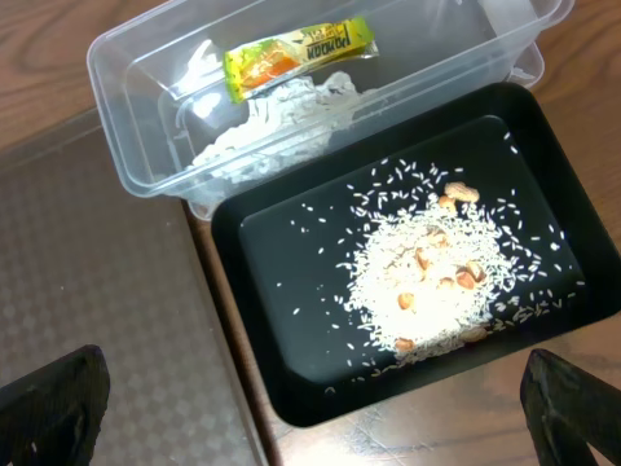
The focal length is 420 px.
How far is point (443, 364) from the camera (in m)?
0.331
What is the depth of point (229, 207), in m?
0.356
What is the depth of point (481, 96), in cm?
33.1
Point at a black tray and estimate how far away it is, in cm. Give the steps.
Pixel: (484, 135)
Endpoints: (242, 316), (581, 189)
Span in the image = √((581 − 242)² + (316 − 189)²) = 362 px
True span ≈ 27.5 cm
Distance = focal length × true span / span in the image = 420 × 27.5 / 362 = 31.9 cm
